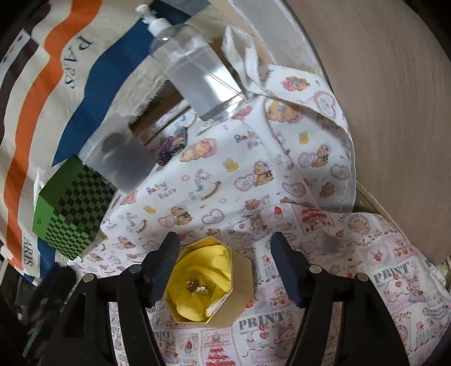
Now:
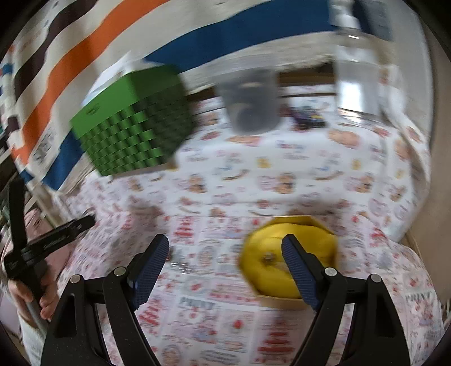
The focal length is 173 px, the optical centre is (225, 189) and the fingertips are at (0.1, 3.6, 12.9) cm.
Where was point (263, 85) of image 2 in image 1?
[118, 148]
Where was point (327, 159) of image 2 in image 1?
[195, 179]
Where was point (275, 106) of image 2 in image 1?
[146, 151]
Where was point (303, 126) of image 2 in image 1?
[161, 162]
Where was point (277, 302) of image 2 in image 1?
[203, 324]
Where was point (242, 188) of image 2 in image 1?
[154, 233]
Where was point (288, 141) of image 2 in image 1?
[152, 185]
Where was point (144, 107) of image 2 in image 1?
[60, 209]
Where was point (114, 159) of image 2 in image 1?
[70, 247]
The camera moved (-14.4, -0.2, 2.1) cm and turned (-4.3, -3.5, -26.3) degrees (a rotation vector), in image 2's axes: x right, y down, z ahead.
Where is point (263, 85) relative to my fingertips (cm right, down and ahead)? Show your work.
Match in image 1: (118, 148)
Lens distortion: too large to triangulate
Depth ≈ 18.2 cm
Right of the camera ≈ 4.7 cm
Down from the camera ≈ -12.8 cm
From the fingertips = (right, down, depth) − fingertips = (4.7, -12.8, 18.2) − (0.1, 3.6, 12.9) = (4.6, -16.4, 5.3) cm
Between the fingers? no
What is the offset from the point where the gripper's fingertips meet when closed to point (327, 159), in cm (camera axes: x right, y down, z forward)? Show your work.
Match in image 1: (195, 179)
Lens distortion: too large to triangulate
Depth ≈ 19.3 cm
Right of the camera ≈ 13.1 cm
Down from the camera ≈ -3.9 cm
From the fingertips = (right, down, depth) − fingertips = (13.1, -3.9, 19.3) − (0.1, 3.6, 12.9) = (13.0, -7.5, 6.4) cm
Between the fingers? no
